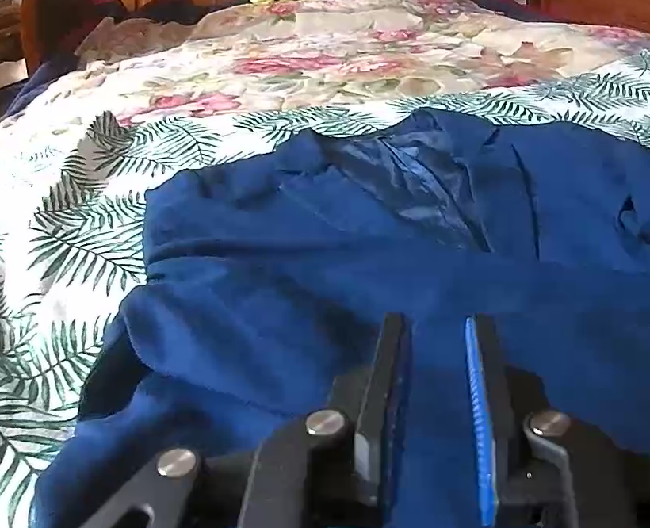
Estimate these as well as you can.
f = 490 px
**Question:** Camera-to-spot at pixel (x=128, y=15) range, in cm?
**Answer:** around 141.4 cm

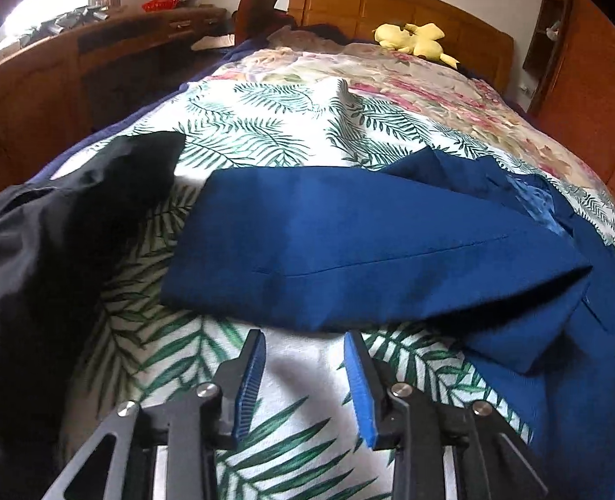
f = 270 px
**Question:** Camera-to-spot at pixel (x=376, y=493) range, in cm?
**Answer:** around 7.8 cm

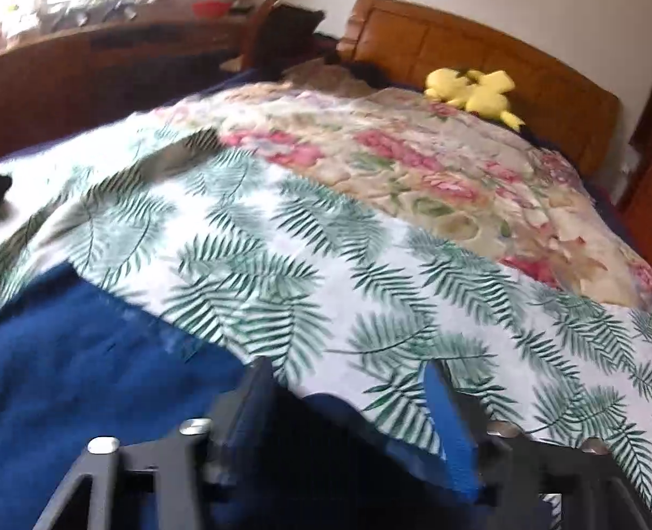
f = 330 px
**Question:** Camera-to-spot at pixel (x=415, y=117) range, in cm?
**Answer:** around 112.0 cm

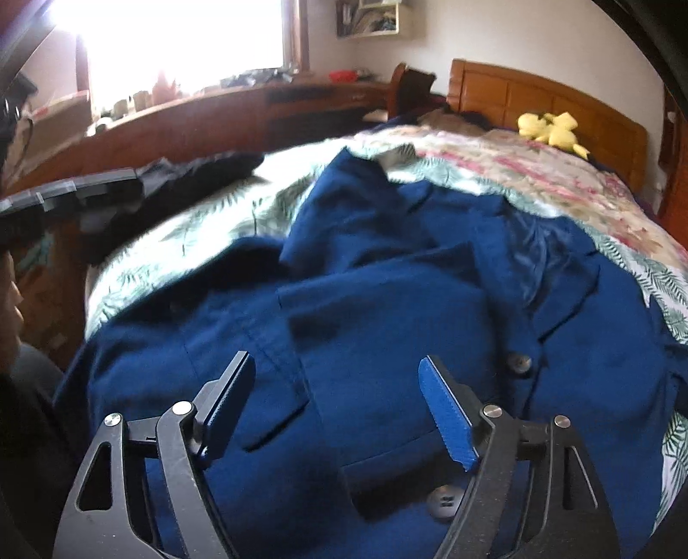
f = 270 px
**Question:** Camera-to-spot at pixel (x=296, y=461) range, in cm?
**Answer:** around 10.7 cm

